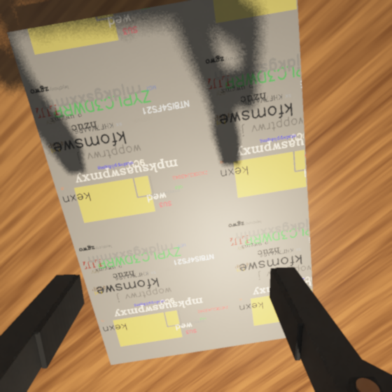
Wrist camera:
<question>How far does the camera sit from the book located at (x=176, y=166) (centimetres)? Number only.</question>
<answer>18.6</answer>
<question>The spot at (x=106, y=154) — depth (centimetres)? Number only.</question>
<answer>18.2</answer>
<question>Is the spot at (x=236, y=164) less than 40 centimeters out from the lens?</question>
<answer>yes</answer>
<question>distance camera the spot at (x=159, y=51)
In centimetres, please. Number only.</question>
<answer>16.6</answer>
